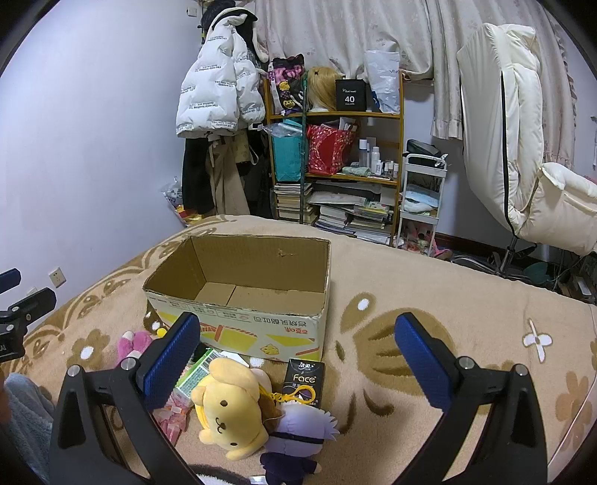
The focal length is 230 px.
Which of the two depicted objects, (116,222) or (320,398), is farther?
(116,222)

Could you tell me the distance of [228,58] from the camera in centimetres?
80.7

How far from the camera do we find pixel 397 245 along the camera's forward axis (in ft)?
3.714

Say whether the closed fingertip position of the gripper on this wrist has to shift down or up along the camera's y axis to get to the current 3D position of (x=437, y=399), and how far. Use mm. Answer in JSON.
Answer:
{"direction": "down", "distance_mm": 18}

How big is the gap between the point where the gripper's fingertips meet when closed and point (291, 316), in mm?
98

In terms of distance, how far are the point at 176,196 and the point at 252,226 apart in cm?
83.0

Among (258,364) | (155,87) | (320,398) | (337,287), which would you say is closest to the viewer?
(320,398)

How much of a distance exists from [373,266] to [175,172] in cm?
132.3

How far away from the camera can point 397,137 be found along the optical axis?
1.078 meters

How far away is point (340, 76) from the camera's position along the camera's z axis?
0.915 meters

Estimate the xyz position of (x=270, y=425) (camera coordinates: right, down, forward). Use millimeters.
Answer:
(-26, 171, 172)

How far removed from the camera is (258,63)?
1.034m

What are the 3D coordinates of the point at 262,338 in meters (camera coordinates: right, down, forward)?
(-0.042, 0.108, 0.257)

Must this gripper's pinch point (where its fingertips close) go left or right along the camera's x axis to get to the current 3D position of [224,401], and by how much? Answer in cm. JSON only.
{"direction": "left", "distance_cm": 6.6}

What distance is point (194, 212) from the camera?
1.268 m

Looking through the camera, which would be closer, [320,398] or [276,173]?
[320,398]

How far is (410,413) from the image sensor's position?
0.656 feet

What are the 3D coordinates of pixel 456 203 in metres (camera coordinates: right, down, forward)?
(0.927, -0.260, 1.095)

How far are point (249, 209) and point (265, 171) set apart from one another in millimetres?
265

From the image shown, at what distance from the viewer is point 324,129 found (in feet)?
3.290

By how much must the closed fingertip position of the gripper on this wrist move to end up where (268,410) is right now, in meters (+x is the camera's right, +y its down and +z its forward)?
(-0.029, 0.118, 0.048)

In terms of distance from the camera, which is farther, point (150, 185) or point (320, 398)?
point (150, 185)

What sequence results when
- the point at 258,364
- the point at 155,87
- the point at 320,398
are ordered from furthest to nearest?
the point at 155,87 > the point at 258,364 > the point at 320,398

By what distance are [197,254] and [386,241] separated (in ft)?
3.255

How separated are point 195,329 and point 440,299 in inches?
16.16

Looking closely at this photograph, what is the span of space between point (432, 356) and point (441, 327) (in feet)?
1.021

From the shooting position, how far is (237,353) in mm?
300
